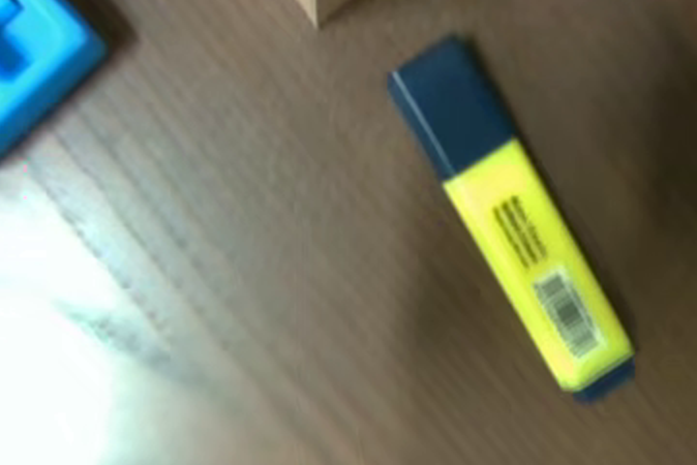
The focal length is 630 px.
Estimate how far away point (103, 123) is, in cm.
17.3
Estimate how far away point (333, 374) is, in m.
0.196
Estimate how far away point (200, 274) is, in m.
0.185
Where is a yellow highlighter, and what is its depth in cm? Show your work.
Pixel: (446, 97)
Edge pixels: (421, 55), (611, 386)
Apparent size = sqrt((611 - 421)**2 + (386 - 55)**2) = 382 px
Actual size ~ 11.3 cm
Distance = focal length * actual size / apparent size = 630 * 11.3 / 382 = 18.6 cm
